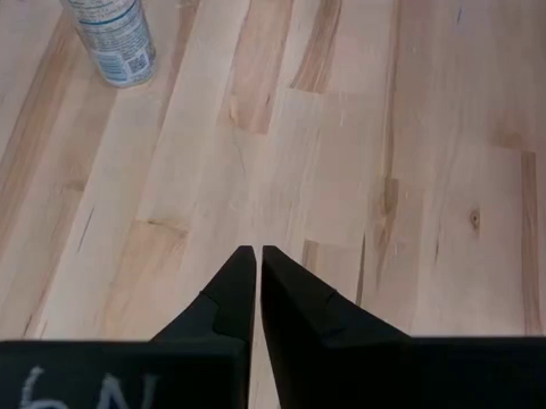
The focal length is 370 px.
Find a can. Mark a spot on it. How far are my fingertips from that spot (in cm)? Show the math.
Where the fingertips would meet: at (262, 264), depth ≈ 10.9 cm
Can: at (109, 18), depth ≈ 24.7 cm
Ahead = object depth − fingertip depth = 24.7 − 10.9 = 13.8 cm
Right of the fingertips ≈ -8.9 cm
Down from the fingertips ≈ -14.2 cm
Straight-line distance = √(ahead² + right² + down²) = √(13.8² + (-8.9)² + (-14.2)²) = 21.7 cm
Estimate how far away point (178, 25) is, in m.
0.34
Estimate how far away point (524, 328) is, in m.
0.26
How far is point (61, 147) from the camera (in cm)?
30.5
